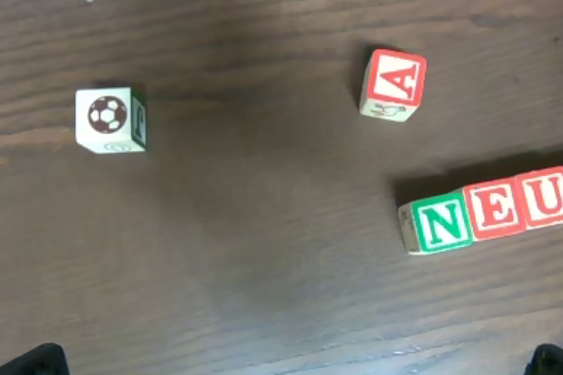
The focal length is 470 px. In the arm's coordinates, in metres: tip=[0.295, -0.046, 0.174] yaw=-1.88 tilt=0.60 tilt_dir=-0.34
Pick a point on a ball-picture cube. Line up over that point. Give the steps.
Ball-picture cube: at (109, 117)
Going straight down, the gripper lands at: (283, 308)
Gap right in the image ~ -0.095 m
Gap up in the image ~ 0.102 m
Image right, in the arm's axes = (cos(yaw), sin(yaw)) = (cos(-1.88), sin(-1.88)) = (-0.304, -0.953)
Image up, in the arm's axes = (-sin(yaw), cos(yaw)) = (0.953, -0.304)
Move = gap right * image right + gap up * image up = -0.095 * (-0.304, -0.953) + 0.102 * (0.953, -0.304) = (0.126, 0.060) m
New position = tip + move = (0.295, -0.046) + (0.126, 0.060) = (0.421, 0.014) m
Length of the move = sqrt(0.126**2 + 0.060**2) = 0.140 m
Lined up before the move (within 0.02 m)? 0.140 >= 0.02, so no
